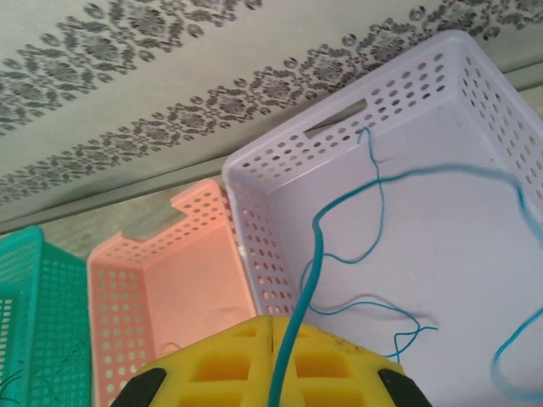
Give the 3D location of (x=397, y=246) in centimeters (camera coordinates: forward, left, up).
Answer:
(32.9, -12.4, -3.9)

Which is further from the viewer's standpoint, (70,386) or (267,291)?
(70,386)

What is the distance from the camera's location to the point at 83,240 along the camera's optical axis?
0.56 meters

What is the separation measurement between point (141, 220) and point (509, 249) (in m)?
0.37

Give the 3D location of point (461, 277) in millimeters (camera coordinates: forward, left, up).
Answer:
(296, -170, -63)

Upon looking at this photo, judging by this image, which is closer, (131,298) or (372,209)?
(372,209)

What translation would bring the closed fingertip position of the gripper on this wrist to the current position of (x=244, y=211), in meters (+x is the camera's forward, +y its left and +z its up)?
(0.253, 0.029, 0.031)

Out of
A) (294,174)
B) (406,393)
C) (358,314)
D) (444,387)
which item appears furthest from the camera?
(294,174)

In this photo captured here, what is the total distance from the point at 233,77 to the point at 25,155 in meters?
0.35

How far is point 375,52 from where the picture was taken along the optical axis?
0.33m

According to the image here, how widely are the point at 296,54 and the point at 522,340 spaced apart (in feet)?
1.04

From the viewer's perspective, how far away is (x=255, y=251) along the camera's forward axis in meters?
0.33

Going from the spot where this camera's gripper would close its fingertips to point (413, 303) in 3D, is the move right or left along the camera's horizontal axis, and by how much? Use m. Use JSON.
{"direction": "right", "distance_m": 0.131}

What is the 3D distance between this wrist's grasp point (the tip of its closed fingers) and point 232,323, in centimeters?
31.4

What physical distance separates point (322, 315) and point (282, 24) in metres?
0.28

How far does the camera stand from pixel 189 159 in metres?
0.51

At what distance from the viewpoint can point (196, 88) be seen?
36.5cm

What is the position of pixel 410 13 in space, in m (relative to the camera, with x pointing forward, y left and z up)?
(0.286, -0.120, 0.167)

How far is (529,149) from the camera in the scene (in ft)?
0.84

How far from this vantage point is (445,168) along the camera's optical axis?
0.33 m

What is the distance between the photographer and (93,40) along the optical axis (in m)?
0.30

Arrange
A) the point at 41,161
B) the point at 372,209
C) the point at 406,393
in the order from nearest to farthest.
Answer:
the point at 406,393 < the point at 372,209 < the point at 41,161

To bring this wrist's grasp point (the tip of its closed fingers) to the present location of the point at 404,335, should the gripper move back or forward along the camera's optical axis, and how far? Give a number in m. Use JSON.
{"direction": "forward", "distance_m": 0.211}

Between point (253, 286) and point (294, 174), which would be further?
point (294, 174)

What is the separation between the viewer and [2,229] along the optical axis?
740mm

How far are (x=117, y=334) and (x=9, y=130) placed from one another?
0.967 ft

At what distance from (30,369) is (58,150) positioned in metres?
0.28
